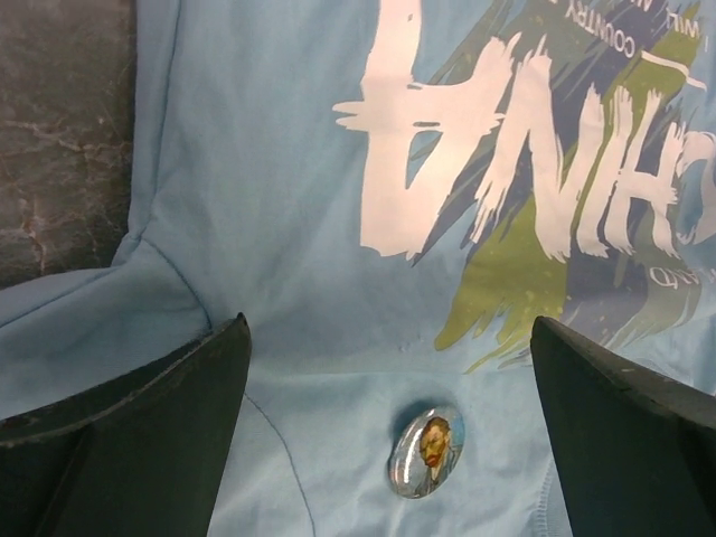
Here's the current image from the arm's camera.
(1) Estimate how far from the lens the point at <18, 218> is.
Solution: 13.3 centimeters.
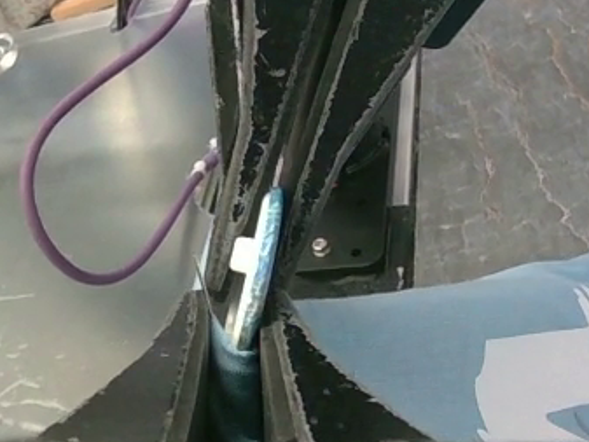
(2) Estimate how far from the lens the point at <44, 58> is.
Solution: 74.6 centimeters.
